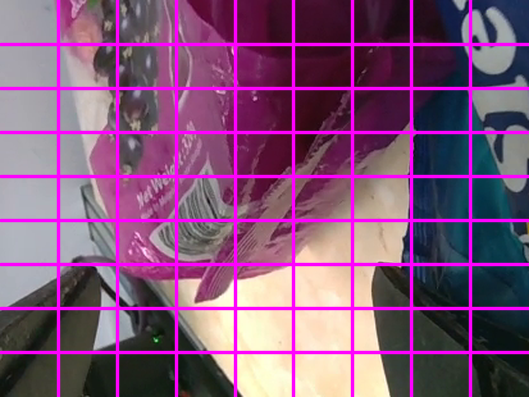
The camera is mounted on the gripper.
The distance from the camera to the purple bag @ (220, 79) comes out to 0.100 metres.
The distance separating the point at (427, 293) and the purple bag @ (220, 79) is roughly 0.062 metres.
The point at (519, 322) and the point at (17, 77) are 0.602 metres apart.
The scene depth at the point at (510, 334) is 0.096 metres.
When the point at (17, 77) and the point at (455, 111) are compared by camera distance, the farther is the point at (17, 77).
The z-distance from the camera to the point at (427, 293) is 0.118 metres.
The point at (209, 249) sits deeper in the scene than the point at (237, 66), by 0.056 metres.
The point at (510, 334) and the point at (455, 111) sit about 0.042 metres from each other.
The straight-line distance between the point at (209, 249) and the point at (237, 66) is 0.067 metres.
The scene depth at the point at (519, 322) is 0.097 metres.
